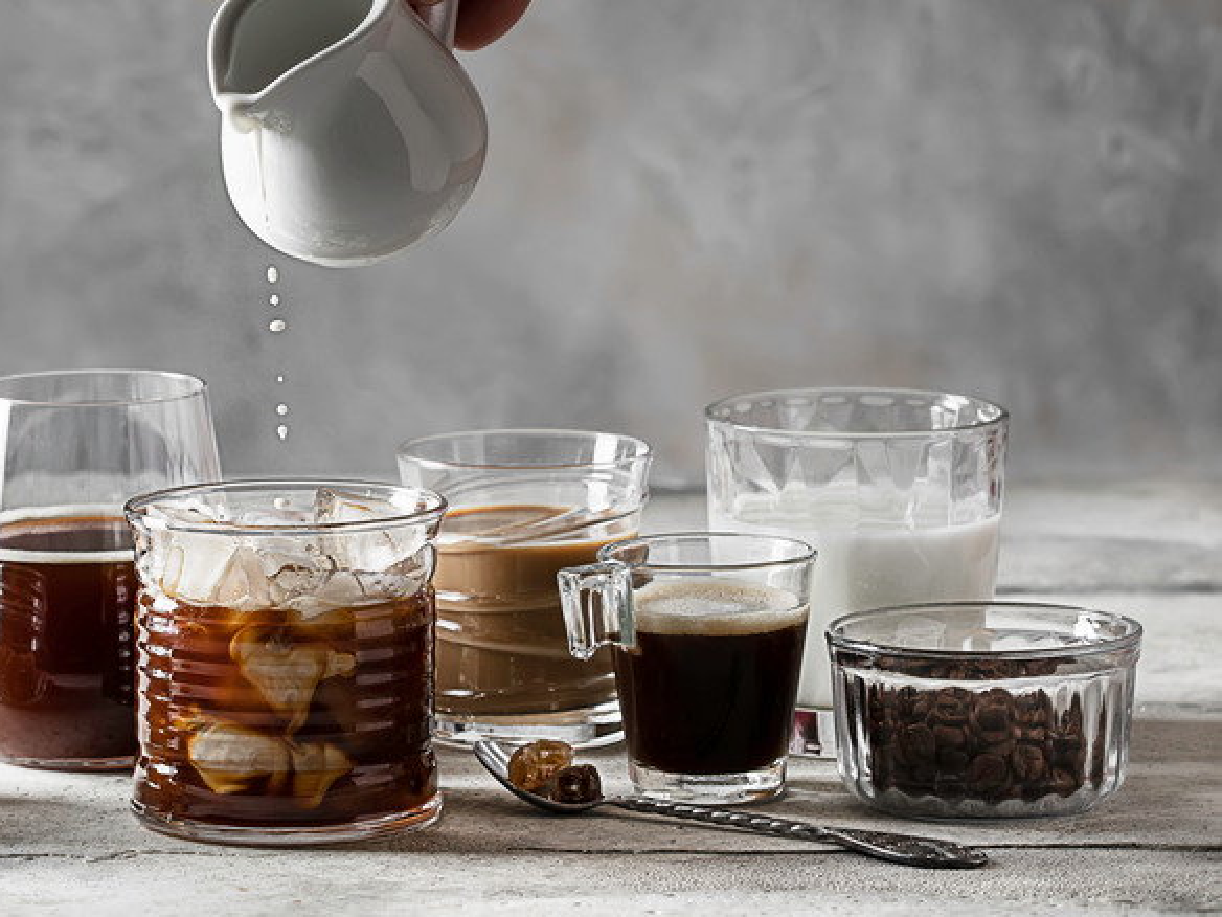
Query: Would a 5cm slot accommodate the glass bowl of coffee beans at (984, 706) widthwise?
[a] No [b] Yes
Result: a
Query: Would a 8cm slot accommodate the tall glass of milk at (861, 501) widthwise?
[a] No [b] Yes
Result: a
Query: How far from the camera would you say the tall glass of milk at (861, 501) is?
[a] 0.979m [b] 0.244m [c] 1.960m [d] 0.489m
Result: a
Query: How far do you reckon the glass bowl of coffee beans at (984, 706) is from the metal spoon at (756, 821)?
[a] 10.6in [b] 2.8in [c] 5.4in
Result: b
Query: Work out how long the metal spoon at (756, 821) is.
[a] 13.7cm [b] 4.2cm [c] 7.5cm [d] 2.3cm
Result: a
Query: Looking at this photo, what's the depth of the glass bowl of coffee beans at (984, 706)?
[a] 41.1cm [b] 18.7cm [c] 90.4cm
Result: c
